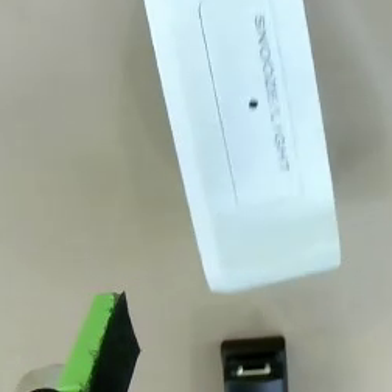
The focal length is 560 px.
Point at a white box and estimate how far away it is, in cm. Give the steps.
Location: (237, 81)
Endpoints: (166, 100), (315, 70)
Span in pixels = sqrt((315 - 166)^2 + (100 - 70)^2) = 152 px
True span: about 4.6 cm
Depth = focal length * true span / span in pixels = 560 * 4.6 / 152 = 16.9 cm
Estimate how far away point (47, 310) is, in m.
0.27
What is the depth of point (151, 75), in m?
0.24
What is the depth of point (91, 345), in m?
0.12
